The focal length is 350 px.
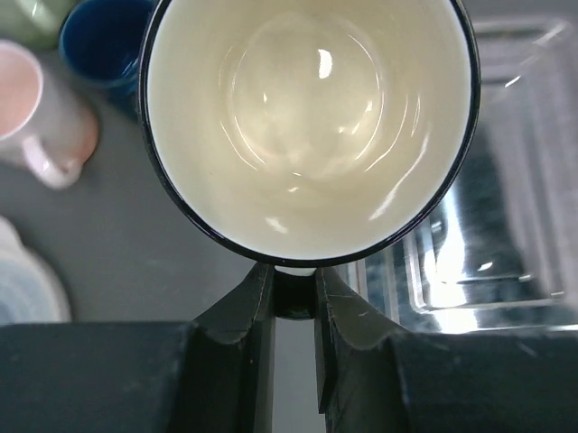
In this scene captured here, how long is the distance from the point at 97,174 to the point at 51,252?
0.283ft

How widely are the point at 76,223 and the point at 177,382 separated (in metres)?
0.367

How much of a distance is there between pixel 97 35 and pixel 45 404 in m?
0.366

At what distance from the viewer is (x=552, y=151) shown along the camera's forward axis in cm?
33.8

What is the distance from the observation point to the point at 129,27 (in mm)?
319

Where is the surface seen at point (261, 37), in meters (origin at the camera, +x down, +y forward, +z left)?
(-0.062, 0.120, 0.011)

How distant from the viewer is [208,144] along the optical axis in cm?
11.7

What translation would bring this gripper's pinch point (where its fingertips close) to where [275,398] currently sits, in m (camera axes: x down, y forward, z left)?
(0.138, 0.155, 0.016)

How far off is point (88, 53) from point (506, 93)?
398 millimetres

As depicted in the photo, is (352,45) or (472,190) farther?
(472,190)

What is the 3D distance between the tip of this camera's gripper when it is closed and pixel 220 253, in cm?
19.5

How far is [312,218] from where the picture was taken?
4.71 inches

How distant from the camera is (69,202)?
0.346 meters

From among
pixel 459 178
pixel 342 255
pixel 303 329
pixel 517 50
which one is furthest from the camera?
pixel 517 50

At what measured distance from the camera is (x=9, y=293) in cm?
31.9

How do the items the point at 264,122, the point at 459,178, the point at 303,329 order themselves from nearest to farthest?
the point at 264,122 → the point at 303,329 → the point at 459,178

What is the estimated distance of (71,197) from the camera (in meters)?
0.347

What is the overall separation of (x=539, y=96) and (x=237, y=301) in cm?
39.4

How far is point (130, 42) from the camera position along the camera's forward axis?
0.336 meters

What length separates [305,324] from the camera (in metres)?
0.315

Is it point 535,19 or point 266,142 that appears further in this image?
point 535,19

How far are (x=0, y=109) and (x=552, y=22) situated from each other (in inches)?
21.23

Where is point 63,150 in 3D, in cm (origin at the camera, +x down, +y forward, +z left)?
(-6.0, 31.3, 20.6)

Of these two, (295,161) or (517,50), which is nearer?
(295,161)

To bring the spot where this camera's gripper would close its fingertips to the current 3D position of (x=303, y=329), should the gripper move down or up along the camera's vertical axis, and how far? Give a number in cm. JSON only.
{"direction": "down", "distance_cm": 8.1}

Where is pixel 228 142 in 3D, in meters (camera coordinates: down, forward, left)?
(-0.026, 0.124, 0.023)

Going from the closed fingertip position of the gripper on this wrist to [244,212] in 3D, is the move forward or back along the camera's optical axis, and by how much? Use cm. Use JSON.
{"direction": "back", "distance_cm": 3.4}
